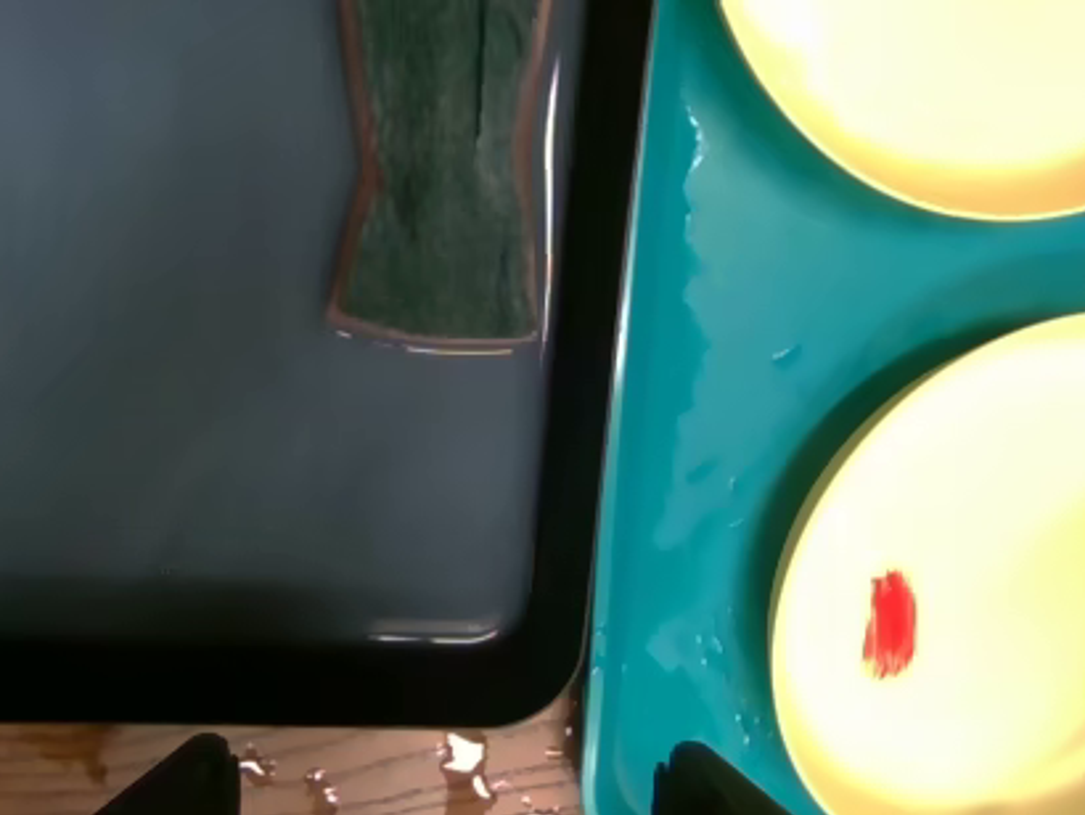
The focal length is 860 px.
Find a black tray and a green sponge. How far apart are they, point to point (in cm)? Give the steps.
Black tray: at (109, 646), depth ≈ 25.0 cm
Green sponge: at (437, 281), depth ≈ 21.4 cm
Gap across the image ≈ 13.7 cm
Depth gap = 25.0 - 21.4 = 3.6 cm
Straight-line distance = √(gap across the image² + depth gap²) = √(13.7² + 3.6²) = 14.2 cm
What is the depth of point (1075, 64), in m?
0.238
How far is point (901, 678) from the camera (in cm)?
28.2
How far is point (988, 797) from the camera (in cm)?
29.4
